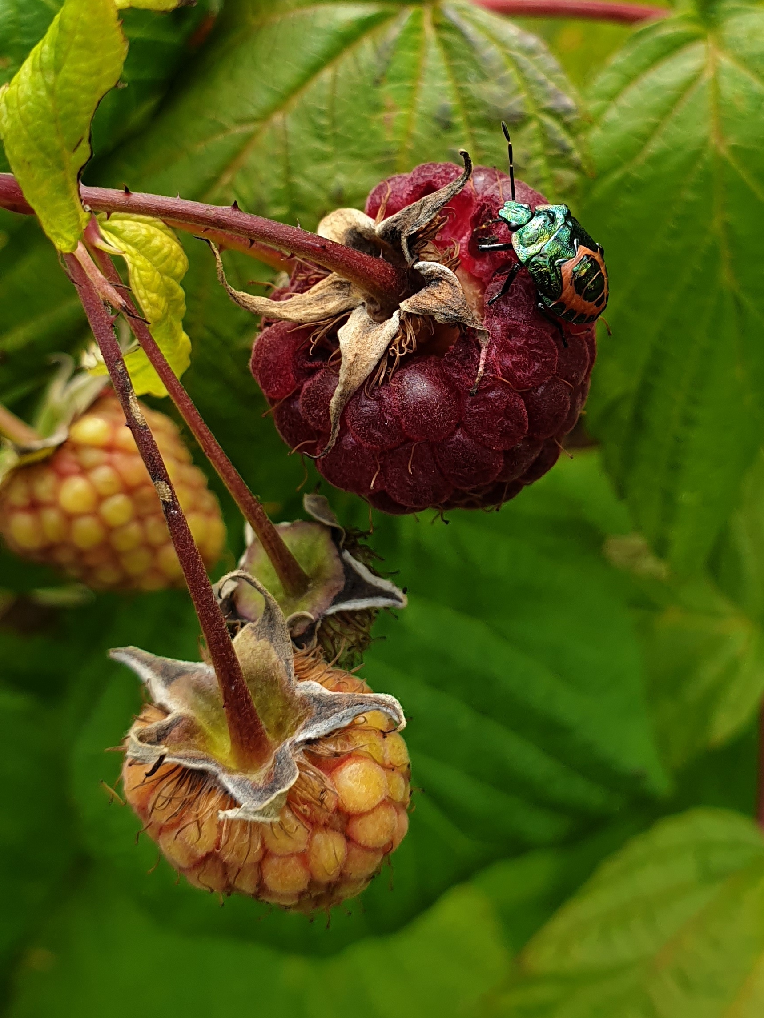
What is the true 3D distance from the metallic green shield bug @ (553, 257) to the unripe yellow raspberry @ (307, 820)?
3.7 cm.
Estimate depth: the metallic green shield bug.
8.9 cm.
Distance of the unripe yellow raspberry @ (307, 820) from the lens?
8.7 cm.
What depth does the camera see pixel (392, 269) at?
9.2 cm.
From where this photo was taken, how far away is the thorny red stem @ (182, 536)?
8.3 cm.
